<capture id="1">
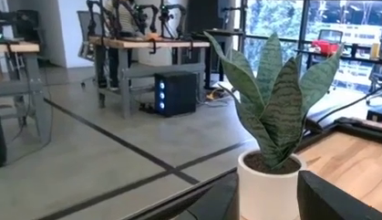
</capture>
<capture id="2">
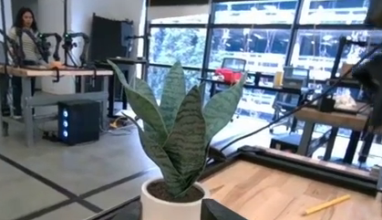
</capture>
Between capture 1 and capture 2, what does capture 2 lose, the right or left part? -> Left.
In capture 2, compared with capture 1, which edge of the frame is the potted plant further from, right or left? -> Right.
